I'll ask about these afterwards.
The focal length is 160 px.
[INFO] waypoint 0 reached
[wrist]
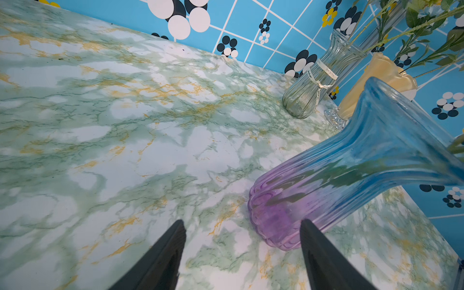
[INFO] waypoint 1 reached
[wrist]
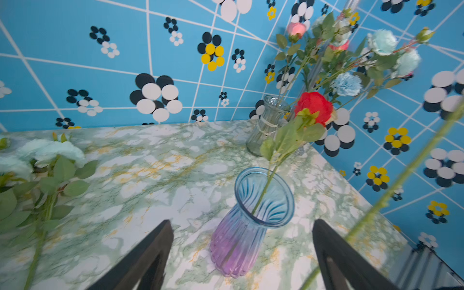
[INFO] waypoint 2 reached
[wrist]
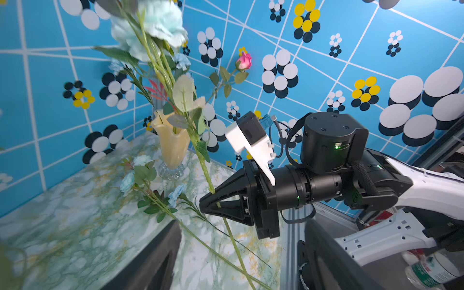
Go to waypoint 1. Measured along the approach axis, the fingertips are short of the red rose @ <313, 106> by 25.9 centimetres.
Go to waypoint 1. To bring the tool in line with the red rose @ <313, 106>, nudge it right.
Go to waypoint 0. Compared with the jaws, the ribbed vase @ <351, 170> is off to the right.
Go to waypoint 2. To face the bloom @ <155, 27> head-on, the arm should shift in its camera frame up.
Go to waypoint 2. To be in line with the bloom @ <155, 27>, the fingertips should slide 8.3 centimetres to the left.
